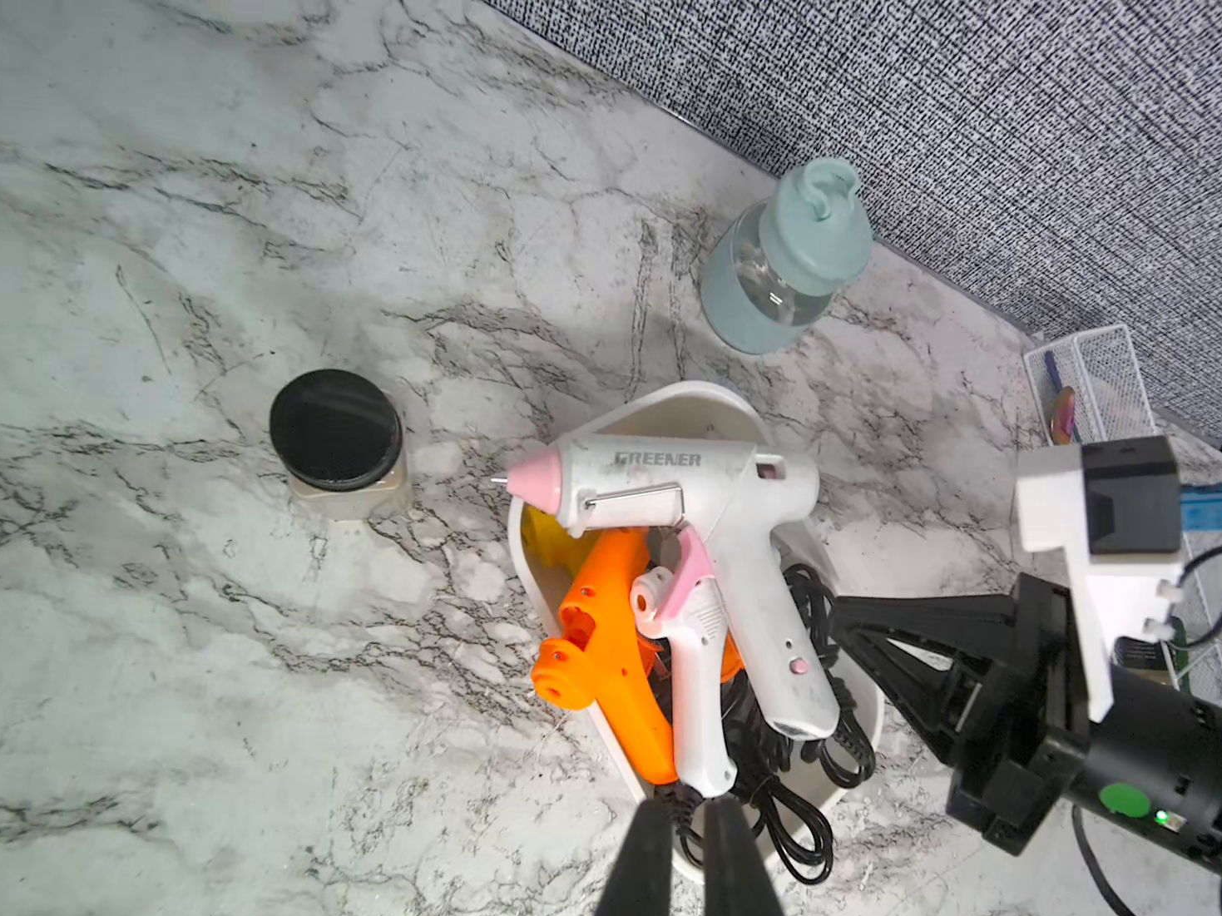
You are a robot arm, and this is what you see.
Operator: Confirm or deny: the pale teal bottle is wider than 0.1 m.
A: Yes
B: No
Robot: B
Operator: Tell which is farther away: the black lid or the pink nozzle @ <536, 472>.
A: the black lid
B: the pink nozzle
Robot: B
